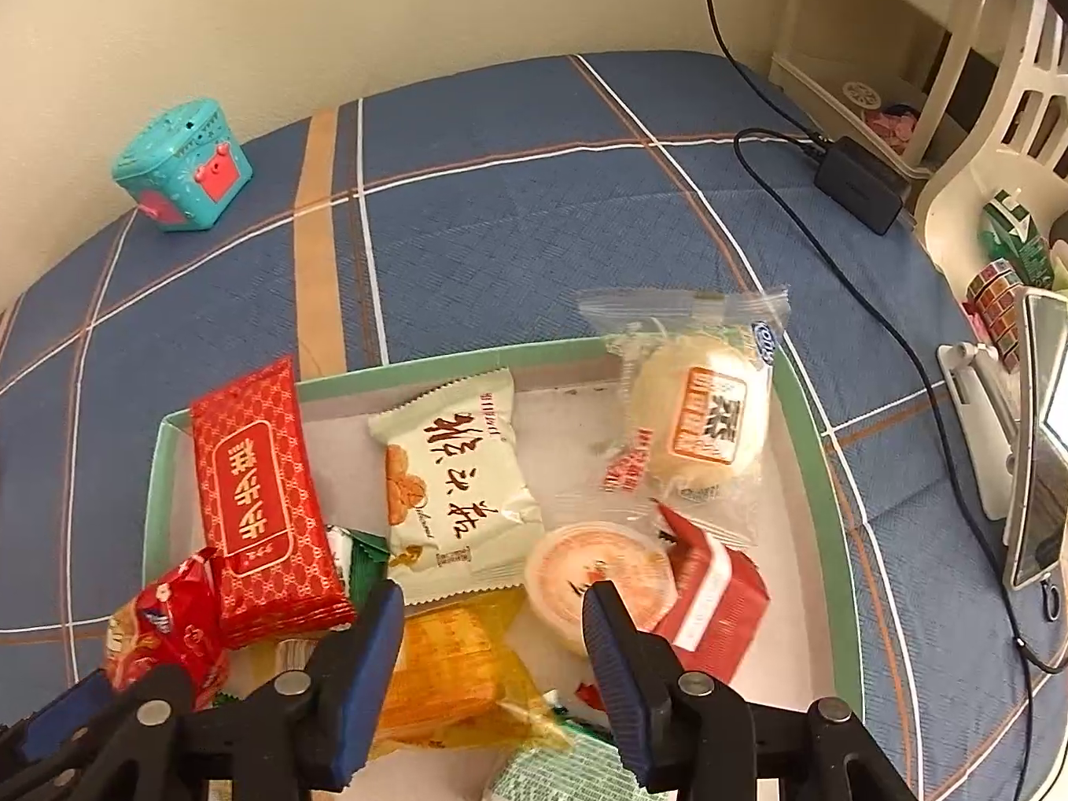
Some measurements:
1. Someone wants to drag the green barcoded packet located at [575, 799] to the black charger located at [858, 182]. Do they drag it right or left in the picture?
right
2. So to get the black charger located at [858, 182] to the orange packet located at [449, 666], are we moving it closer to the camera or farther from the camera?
closer
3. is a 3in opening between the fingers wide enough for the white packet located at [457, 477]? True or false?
true
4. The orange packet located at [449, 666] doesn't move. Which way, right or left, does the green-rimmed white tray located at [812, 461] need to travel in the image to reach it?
left
